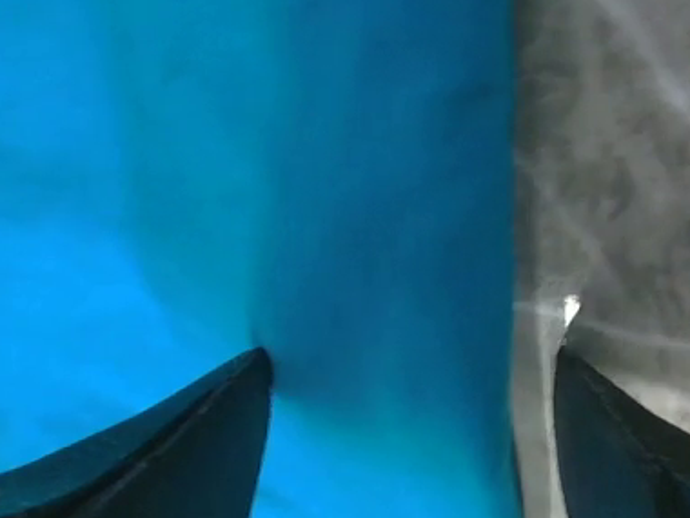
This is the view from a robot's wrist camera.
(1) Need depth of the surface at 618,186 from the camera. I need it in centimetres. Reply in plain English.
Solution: From the viewpoint of this photo, the surface at 618,186 is 12.9 cm away.
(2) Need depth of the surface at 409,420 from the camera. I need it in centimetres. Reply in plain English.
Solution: From the viewpoint of this photo, the surface at 409,420 is 16.7 cm away.
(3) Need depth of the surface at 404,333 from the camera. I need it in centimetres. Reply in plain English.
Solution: From the viewpoint of this photo, the surface at 404,333 is 15.8 cm away.
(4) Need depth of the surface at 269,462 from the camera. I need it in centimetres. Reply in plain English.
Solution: From the viewpoint of this photo, the surface at 269,462 is 18.8 cm away.
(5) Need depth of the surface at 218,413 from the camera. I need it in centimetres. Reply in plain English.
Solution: From the viewpoint of this photo, the surface at 218,413 is 12.0 cm away.
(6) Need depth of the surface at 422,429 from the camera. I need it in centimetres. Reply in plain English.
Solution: From the viewpoint of this photo, the surface at 422,429 is 16.7 cm away.
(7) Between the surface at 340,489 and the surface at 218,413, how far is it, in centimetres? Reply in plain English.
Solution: The Euclidean distance from the surface at 218,413 to the surface at 340,489 measures 7.6 cm.
